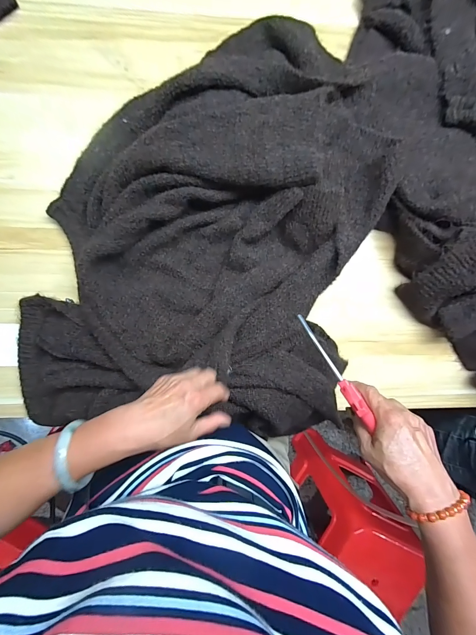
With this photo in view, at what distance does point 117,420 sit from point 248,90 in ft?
1.728

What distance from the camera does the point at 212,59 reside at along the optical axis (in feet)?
1.537

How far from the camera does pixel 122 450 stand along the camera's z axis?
28.4cm

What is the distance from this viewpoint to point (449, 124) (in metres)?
0.492

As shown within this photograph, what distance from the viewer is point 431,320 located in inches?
20.86

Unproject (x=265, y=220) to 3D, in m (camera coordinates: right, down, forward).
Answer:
(0.043, -0.158, 0.478)

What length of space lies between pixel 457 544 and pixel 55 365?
57.9cm

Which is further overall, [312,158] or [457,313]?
[457,313]

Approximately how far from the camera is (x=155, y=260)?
1.648 ft

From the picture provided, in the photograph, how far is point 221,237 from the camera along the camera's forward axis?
0.505 m

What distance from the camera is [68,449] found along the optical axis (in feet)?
0.899

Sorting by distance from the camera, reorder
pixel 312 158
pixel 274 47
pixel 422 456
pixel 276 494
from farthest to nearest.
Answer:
pixel 274 47 → pixel 312 158 → pixel 276 494 → pixel 422 456

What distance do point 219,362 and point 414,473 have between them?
0.267m

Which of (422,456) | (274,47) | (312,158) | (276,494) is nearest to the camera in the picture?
(422,456)

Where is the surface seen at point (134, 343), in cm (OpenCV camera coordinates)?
(-17.6, 4.6, 47.1)

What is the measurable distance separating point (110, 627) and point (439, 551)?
0.301 metres

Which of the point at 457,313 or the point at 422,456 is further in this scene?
the point at 457,313

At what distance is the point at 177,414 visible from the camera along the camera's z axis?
0.312 metres

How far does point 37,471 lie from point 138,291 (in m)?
0.298

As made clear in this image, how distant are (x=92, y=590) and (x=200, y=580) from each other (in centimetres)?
6.3

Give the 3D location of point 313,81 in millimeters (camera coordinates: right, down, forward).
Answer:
(112, -351, 447)

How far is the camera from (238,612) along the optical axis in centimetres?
15.8

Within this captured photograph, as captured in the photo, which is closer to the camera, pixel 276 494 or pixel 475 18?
pixel 276 494
